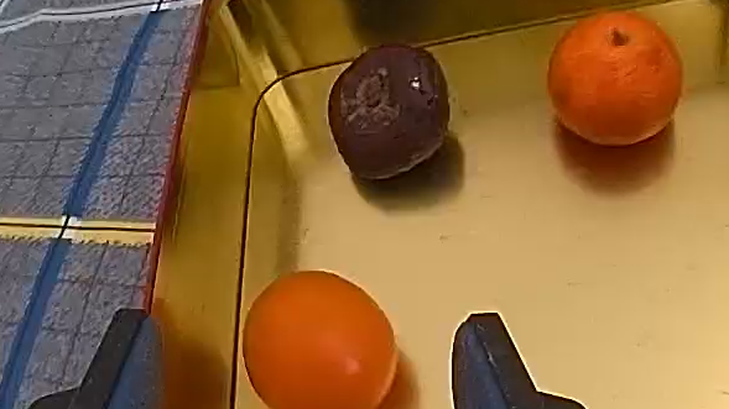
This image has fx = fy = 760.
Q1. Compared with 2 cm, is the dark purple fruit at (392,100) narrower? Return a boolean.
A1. false

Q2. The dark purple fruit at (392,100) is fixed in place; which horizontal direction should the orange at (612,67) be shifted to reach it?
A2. left

